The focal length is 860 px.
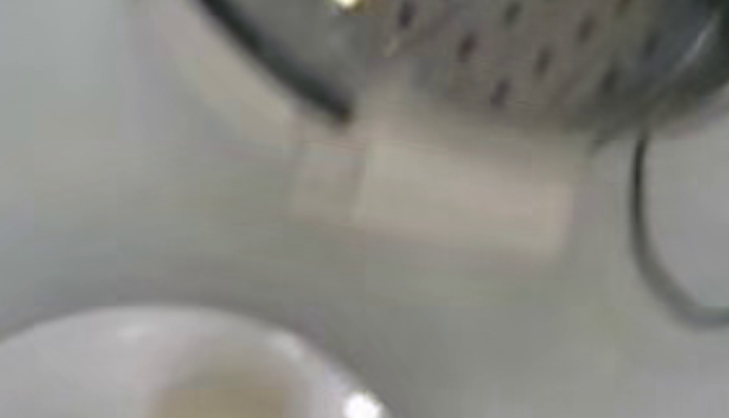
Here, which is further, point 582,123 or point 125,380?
point 125,380

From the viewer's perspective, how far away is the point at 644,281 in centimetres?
53.2

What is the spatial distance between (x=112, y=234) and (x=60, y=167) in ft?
0.135

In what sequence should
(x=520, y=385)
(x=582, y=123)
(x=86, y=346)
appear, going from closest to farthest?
(x=582, y=123)
(x=86, y=346)
(x=520, y=385)

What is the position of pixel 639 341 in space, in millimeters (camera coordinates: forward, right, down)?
(528, 171, 83)

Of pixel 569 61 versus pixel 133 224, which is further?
pixel 133 224

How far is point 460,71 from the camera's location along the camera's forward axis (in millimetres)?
344

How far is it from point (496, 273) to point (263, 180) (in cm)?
14.7

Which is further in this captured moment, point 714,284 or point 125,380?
point 714,284

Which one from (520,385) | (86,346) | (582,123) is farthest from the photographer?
(520,385)

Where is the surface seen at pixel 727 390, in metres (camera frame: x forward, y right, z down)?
(0.546, 0.236, 0.118)

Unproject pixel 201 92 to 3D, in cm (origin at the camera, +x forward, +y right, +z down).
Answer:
(45.6, -8.5, -5.9)

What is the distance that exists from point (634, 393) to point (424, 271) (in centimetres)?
16.0

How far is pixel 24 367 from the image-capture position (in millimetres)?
411

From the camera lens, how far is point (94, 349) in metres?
0.421

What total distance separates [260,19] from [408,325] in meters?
0.219

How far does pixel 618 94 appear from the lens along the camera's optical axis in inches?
14.32

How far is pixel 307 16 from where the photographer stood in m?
0.325

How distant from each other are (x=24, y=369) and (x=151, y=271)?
0.078 metres

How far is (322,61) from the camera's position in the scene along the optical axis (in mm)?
325

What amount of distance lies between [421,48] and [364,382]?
0.206 meters

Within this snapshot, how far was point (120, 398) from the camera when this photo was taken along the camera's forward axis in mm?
424

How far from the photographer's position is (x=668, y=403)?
20.92 inches
